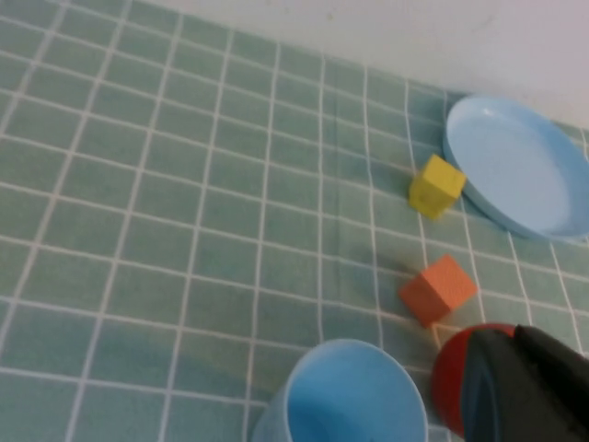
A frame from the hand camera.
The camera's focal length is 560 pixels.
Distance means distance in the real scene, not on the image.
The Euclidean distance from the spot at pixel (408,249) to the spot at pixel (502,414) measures 0.394 metres.
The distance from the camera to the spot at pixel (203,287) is 0.379 metres.
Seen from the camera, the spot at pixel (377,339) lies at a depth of 0.409 metres.
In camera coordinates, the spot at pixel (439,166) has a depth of 0.496 metres.
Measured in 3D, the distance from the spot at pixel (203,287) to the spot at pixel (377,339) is 0.132 metres.
